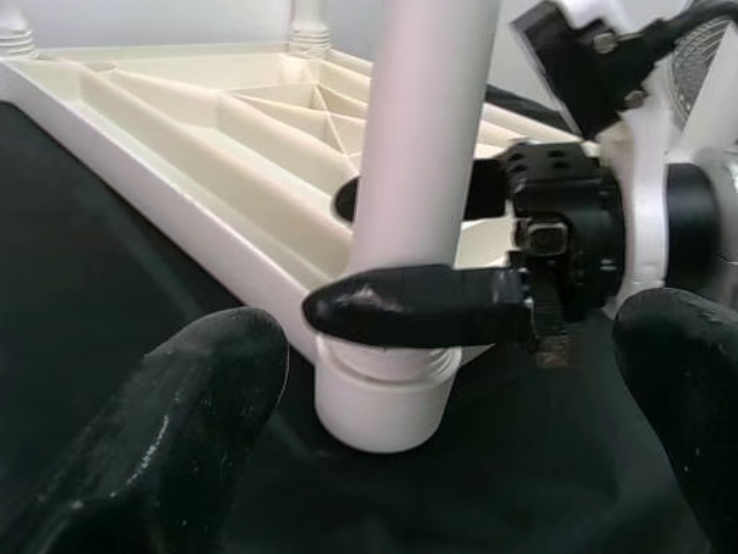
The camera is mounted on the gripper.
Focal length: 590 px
> From the camera's point of view, which is nearer: the point at [331, 523] or the point at [150, 399]? Answer in a sentence.
Of the point at [331, 523] and the point at [150, 399], the one in front from the camera's view is the point at [150, 399].
> From the camera's point of view, which is nearer: the point at [389, 376] or the point at [443, 102]? Answer in a sentence.
Of the point at [389, 376] and the point at [443, 102], the one in front from the camera's view is the point at [443, 102].
> Find the depth of the point at [472, 121]. Answer in a sentence.
From the lens, the point at [472, 121] is about 0.16m away.
> how far the point at [331, 523] from the point at [548, 78]
Answer in a sentence.
The point at [331, 523] and the point at [548, 78] are 0.14m apart.
> The point at [399, 98] — depth? Answer in a sentence.
In camera coordinates, the point at [399, 98] has a depth of 0.16m.
> The point at [399, 98] to the point at [389, 376], how far? Answer in a sentence.
The straight-line distance between the point at [399, 98] and the point at [389, 376] is 0.08m.
> please estimate depth for the point at [548, 78]
Answer in a sentence.
The distance from the camera to the point at [548, 78] is 0.16m.
